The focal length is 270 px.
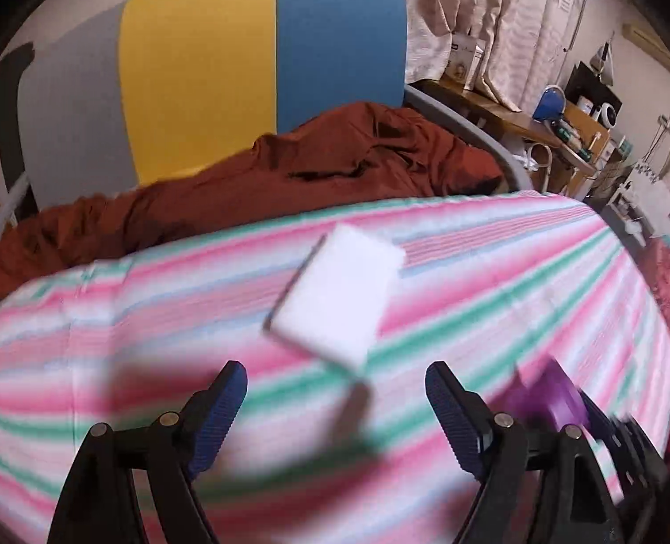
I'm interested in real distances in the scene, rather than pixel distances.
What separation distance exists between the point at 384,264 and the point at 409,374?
2.94 inches

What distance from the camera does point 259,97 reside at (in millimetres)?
536

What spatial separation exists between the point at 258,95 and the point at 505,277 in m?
0.630

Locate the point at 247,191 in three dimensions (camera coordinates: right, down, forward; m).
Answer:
(-0.077, -0.073, 0.227)

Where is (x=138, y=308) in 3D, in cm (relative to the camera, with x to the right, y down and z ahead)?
(-14.2, 2.4, 15.8)

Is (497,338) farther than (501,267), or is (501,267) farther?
(501,267)

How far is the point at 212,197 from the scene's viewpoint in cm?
21.0

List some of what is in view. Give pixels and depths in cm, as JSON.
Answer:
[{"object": "white rectangular packet", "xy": [336, 293], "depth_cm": 16.4}, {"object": "striped bed sheet", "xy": [495, 267], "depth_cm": 22.4}, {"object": "purple packet", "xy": [549, 399], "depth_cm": 11.4}]

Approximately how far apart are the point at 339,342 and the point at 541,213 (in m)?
0.366

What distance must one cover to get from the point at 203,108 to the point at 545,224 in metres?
0.708

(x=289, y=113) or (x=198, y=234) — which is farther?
(x=289, y=113)

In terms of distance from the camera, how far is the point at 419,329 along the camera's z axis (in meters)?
0.177

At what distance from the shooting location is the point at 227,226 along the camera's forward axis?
0.213 meters

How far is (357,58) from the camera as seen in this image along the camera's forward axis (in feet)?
1.805

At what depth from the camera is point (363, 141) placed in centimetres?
33.9

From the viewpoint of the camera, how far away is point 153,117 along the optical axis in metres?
0.454

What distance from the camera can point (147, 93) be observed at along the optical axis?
0.408m

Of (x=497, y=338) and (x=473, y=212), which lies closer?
(x=497, y=338)
